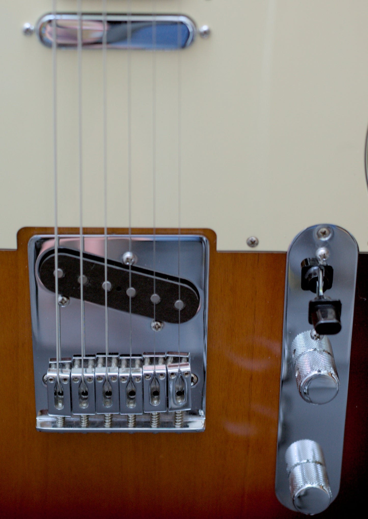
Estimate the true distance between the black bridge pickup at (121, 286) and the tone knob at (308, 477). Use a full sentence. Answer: The segment joining the black bridge pickup at (121, 286) and the tone knob at (308, 477) has a length of 0.122m.
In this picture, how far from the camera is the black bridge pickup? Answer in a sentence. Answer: The camera's distance to the black bridge pickup comes out to 0.300m.
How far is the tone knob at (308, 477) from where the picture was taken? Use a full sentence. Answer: From where the picture was taken, the tone knob at (308, 477) is about 0.303m away.
